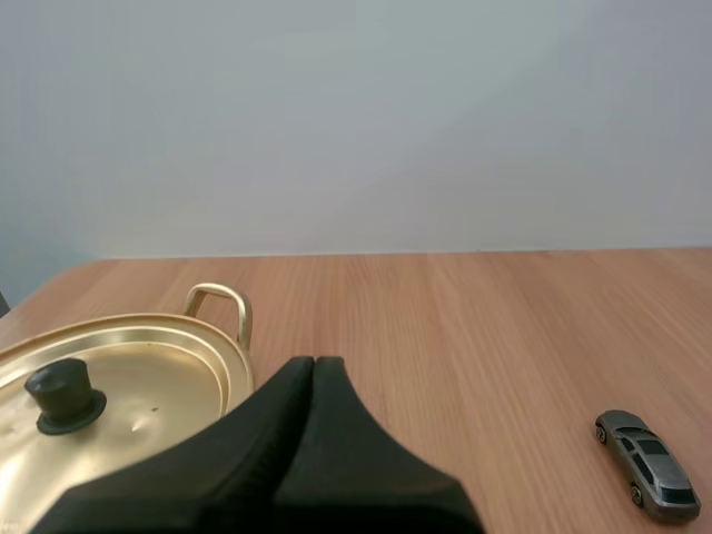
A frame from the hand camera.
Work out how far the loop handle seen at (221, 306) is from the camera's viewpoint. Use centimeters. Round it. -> 41 cm
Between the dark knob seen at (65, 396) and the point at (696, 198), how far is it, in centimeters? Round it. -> 59 cm
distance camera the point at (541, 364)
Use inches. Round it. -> 13 in
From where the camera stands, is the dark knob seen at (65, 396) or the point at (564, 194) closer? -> the dark knob seen at (65, 396)
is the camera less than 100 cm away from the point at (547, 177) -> yes
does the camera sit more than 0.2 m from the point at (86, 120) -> yes
